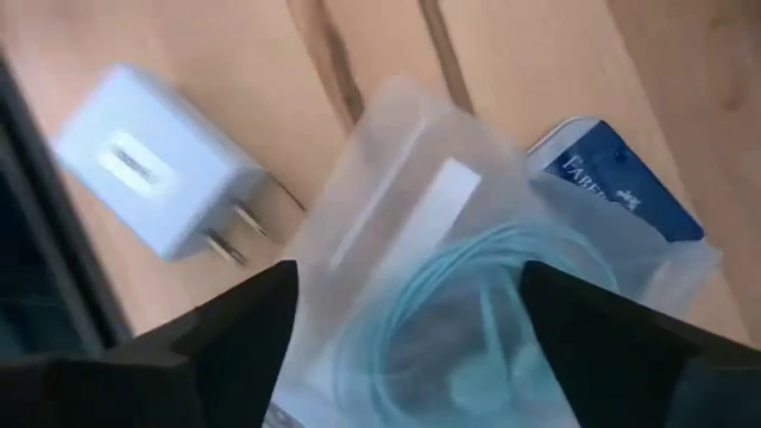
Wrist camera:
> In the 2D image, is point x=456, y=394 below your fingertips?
Yes.
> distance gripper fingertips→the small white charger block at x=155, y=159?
Roughly 79 millimetres.
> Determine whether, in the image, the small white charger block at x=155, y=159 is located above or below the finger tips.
Above.
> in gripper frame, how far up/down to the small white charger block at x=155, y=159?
33 millimetres up.
